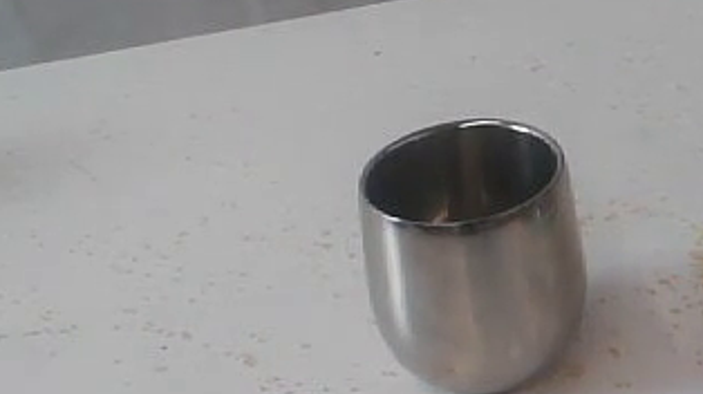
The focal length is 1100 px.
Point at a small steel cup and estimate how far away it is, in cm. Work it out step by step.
Location: (466, 200)
Edges: (454, 124), (492, 392)
Size in the image = √((492 − 454)² + (392 − 124)²) = 271 px
True size ≈ 9.4 cm
Distance from the camera = focal length × true size / size in the image = 1100 × 9.4 / 271 = 38.2 cm
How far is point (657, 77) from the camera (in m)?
0.542
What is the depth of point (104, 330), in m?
0.444
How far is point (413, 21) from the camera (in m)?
0.644
